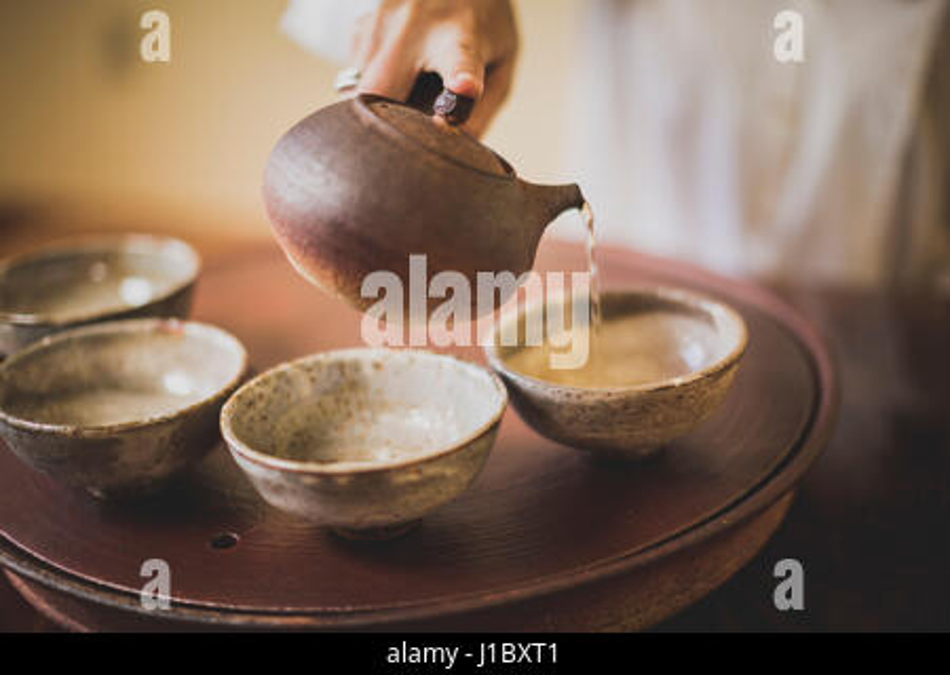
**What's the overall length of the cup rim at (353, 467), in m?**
The length of the cup rim at (353, 467) is about 0.102 m.

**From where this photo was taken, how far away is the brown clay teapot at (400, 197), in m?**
From where the picture was taken, the brown clay teapot at (400, 197) is about 0.462 m away.

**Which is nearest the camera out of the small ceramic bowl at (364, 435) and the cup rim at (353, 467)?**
Between the small ceramic bowl at (364, 435) and the cup rim at (353, 467), the lens is nearest to the cup rim.

